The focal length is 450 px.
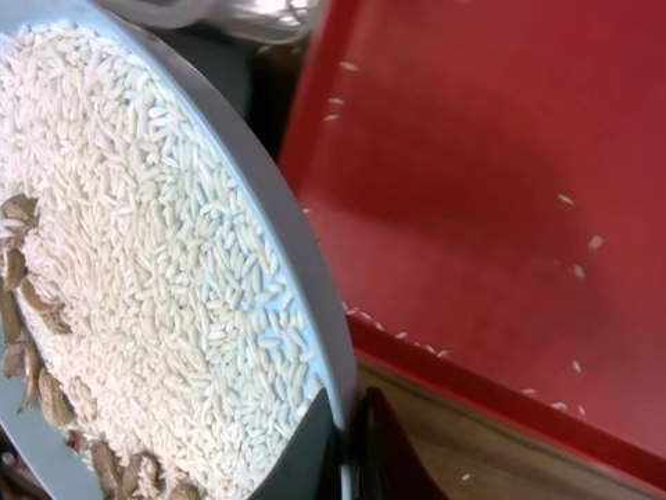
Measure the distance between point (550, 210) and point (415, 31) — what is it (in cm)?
11.4

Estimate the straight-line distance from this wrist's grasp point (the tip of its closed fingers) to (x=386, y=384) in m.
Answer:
0.207

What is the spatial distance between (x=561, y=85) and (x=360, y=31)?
0.335ft

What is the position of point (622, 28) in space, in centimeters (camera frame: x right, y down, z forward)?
(13.0, -9.9, 19.4)

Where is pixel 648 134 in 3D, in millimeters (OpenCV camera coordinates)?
(149, -55, 204)

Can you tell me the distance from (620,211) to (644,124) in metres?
0.043

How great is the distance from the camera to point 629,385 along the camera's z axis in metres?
0.248

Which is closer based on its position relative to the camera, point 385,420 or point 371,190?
point 385,420

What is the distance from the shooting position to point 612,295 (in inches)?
9.21

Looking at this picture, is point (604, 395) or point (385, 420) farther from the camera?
point (604, 395)

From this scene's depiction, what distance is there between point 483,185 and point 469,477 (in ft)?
0.670

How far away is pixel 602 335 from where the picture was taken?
243 mm

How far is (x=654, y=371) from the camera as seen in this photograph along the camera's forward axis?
241mm

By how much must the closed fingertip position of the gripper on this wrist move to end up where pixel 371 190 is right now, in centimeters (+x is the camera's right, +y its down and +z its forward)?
(1.8, -6.7, 15.8)

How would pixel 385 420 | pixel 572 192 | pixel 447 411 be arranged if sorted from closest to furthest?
pixel 385 420 < pixel 572 192 < pixel 447 411

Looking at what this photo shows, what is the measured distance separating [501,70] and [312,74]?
0.093m

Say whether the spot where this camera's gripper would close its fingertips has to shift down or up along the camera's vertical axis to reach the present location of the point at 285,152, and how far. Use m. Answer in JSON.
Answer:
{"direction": "up", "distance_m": 0.088}

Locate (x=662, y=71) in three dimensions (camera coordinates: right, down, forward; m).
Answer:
(0.149, -0.081, 0.194)

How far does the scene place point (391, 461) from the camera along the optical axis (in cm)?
6.2

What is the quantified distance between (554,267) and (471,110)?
3.75 inches

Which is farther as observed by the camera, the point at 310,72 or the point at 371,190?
the point at 371,190

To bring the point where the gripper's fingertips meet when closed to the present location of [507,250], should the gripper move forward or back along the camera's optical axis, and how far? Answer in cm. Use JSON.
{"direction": "forward", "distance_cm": 14.7}

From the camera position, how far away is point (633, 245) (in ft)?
0.729

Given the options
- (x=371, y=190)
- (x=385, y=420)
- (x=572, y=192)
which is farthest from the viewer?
(x=371, y=190)

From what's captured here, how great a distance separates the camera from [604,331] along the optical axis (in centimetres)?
24.2

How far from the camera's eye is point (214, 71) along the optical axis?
250 millimetres

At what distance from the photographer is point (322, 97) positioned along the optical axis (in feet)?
0.789
